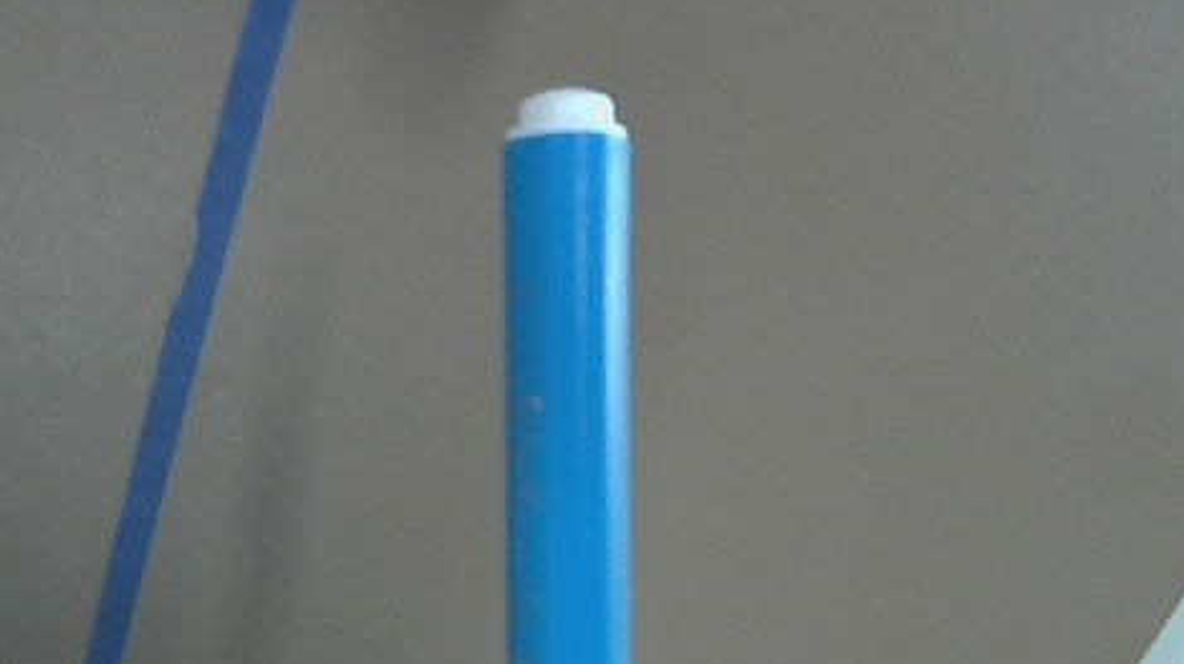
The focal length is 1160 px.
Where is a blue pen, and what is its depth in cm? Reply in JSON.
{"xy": [569, 147], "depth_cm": 12.5}
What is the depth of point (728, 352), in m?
0.346
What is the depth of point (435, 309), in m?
0.314
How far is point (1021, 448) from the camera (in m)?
0.395
